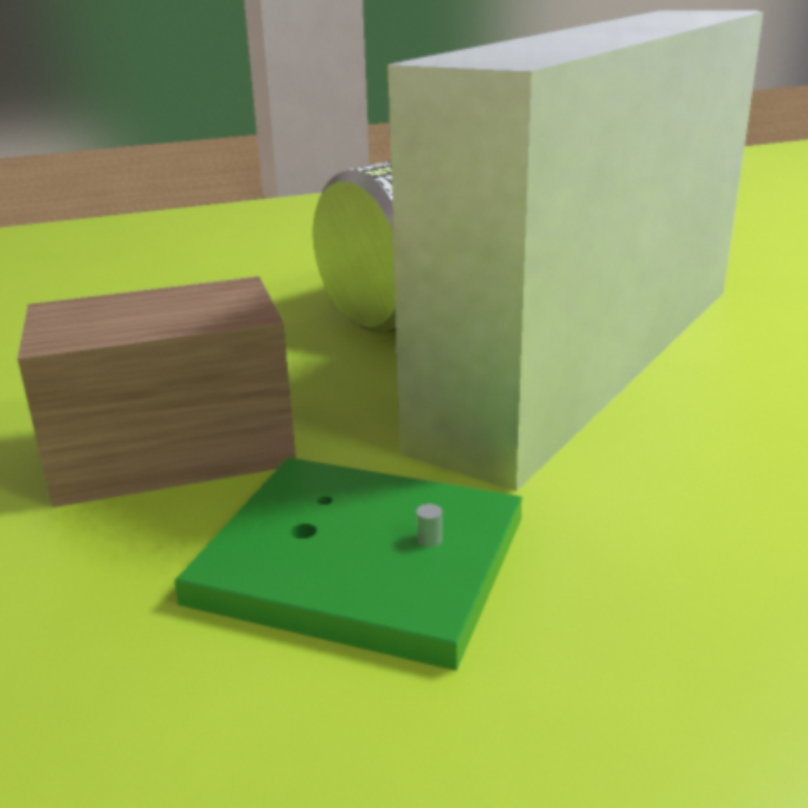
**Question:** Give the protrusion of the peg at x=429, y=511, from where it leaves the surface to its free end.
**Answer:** 0.01 metres

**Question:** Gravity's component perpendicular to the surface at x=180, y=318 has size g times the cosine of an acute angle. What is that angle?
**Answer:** 0°

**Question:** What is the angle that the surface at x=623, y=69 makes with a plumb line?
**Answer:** 0°

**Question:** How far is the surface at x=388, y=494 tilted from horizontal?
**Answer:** 0°

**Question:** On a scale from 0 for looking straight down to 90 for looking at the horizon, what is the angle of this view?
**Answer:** 63°

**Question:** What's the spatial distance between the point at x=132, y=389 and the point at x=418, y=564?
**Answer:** 0.11 metres

